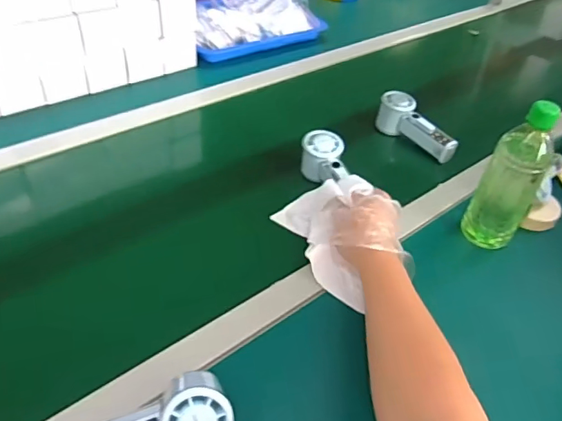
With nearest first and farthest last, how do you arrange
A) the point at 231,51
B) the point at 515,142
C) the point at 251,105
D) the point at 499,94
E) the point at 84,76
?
the point at 515,142 < the point at 84,76 < the point at 231,51 < the point at 251,105 < the point at 499,94

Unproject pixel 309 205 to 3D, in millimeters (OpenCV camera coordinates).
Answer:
(38, -6, 675)

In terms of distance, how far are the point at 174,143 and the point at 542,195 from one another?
2.297 feet

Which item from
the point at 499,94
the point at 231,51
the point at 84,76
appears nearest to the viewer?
the point at 84,76

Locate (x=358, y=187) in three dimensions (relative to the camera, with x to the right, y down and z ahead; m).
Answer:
(0.103, -0.031, 0.671)

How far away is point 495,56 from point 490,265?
0.971m

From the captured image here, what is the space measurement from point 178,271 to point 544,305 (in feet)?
1.587

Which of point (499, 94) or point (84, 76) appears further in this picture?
point (499, 94)

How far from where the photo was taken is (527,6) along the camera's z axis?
142.6cm

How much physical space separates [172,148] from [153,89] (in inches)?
5.72

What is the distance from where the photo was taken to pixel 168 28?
90.5 cm

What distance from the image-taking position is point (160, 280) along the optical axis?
647 millimetres

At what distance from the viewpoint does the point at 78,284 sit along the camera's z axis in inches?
24.68

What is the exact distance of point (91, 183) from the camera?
3.218 ft

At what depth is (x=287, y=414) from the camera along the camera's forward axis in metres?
0.476

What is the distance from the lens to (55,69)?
82.7 cm

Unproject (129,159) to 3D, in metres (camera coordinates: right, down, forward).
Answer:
(-0.297, -0.100, 1.008)

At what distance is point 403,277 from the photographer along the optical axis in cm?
53.3

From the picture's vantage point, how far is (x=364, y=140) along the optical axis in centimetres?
89.8

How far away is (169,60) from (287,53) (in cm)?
28.6

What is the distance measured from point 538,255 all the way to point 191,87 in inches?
26.73

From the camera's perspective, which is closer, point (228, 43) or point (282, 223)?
point (282, 223)

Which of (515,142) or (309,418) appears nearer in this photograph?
(309,418)
